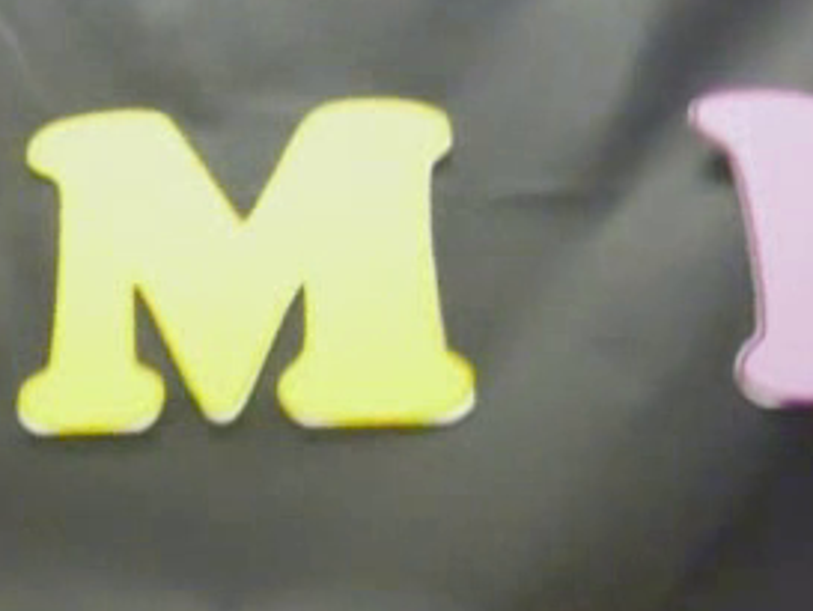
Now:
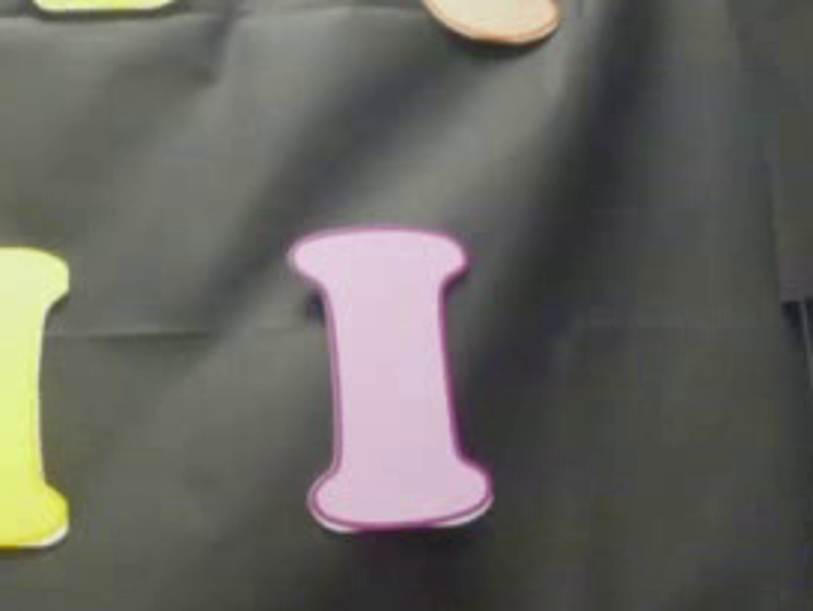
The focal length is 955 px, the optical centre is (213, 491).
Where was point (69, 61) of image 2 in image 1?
out of view
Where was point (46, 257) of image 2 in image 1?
[424, 110]
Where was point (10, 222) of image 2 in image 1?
[372, 77]
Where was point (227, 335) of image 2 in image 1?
[627, 196]
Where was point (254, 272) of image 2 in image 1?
[646, 133]
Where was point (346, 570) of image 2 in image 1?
[769, 450]
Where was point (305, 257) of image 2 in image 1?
[705, 115]
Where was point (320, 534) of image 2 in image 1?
[745, 409]
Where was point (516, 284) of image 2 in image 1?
out of view
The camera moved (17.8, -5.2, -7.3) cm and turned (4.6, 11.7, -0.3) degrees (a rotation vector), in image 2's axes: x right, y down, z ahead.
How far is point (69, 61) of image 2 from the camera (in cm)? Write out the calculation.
Same point in image 1: out of view, so can't triangulate
Depth ~ 85.3 cm
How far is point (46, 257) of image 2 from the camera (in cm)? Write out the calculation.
Same point in image 1: (424, 110)
Lens distortion: too large to triangulate
Depth ~ 83.1 cm
